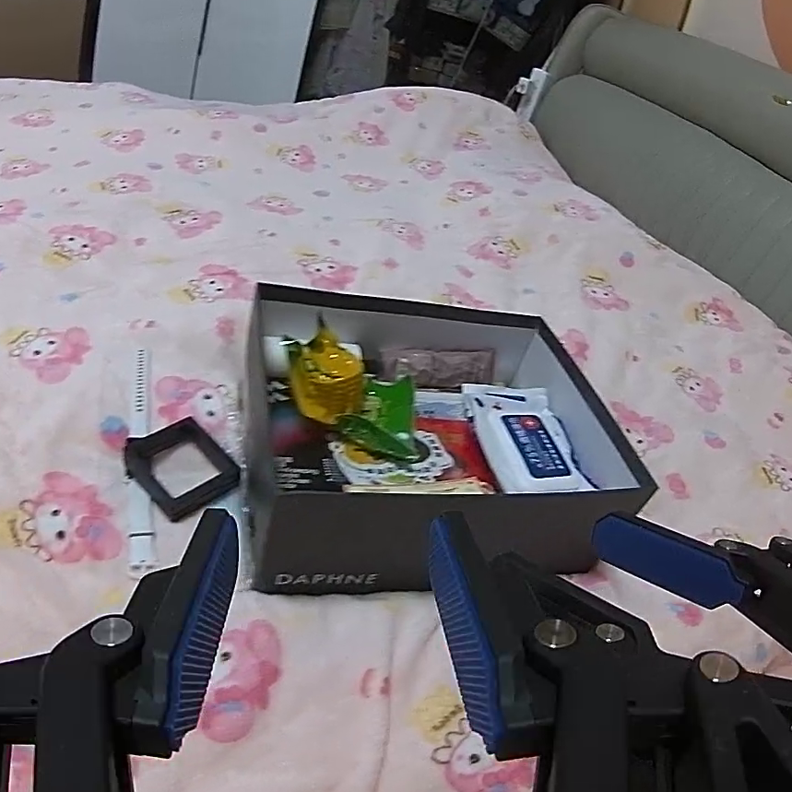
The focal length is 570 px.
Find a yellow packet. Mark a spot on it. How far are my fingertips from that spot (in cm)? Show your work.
Where the fingertips would meet: at (325, 528), depth ≈ 13.1 cm
Yellow packet: at (325, 380), depth ≈ 42.7 cm
Forward = object depth - fingertip depth = 42.7 - 13.1 = 29.6 cm
Right of the fingertips ≈ 0.0 cm
Down from the fingertips ≈ -3.5 cm
Distance = √(forward² + right² + down²) = √(29.6² + 0.0² + (-3.5)²) = 29.8 cm
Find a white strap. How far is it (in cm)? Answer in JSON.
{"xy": [141, 395], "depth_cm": 47.7}
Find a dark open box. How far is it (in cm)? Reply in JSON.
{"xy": [378, 549], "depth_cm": 35.1}
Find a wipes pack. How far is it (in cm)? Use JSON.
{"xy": [533, 444], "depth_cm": 46.0}
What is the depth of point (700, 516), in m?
0.44
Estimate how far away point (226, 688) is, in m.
0.30
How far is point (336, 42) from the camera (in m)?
1.85
